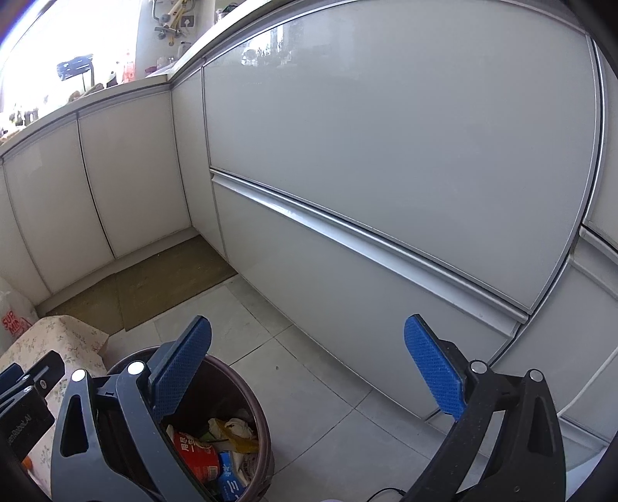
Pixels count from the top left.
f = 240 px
From where the picture was taken, point [319, 424] is about 42.4 cm away.
Between point [162, 226] and point [428, 338], the greater distance from the camera belongs to point [162, 226].
In this photo, of point [330, 449] and point [318, 375], the more distant one is point [318, 375].
